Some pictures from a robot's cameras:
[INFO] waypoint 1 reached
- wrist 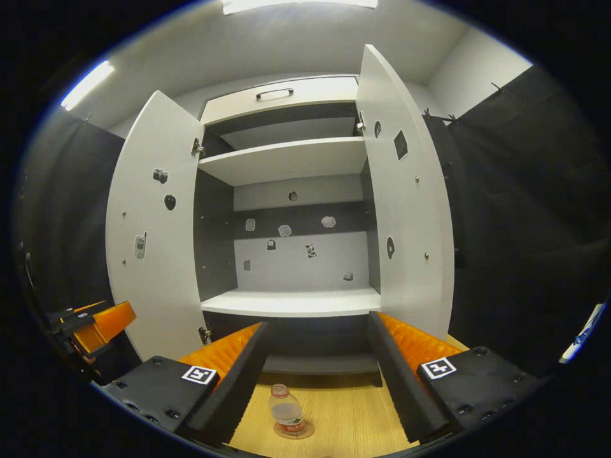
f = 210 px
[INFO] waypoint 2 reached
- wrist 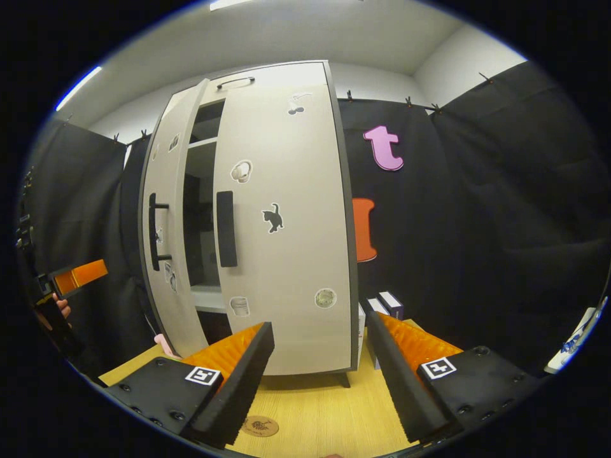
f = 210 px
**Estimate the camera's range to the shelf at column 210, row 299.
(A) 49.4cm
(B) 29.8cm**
A

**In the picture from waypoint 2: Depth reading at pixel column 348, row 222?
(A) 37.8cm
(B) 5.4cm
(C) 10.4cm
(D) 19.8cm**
A

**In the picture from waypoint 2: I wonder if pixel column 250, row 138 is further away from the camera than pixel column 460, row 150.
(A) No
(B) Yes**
A

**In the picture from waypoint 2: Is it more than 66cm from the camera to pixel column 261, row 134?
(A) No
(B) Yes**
A

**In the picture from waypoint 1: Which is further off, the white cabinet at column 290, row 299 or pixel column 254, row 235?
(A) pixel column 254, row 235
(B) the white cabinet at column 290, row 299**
A

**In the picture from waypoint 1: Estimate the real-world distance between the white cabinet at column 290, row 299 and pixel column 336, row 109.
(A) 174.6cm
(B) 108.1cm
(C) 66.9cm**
C

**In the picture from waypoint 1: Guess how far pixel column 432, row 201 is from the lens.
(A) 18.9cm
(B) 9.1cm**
A

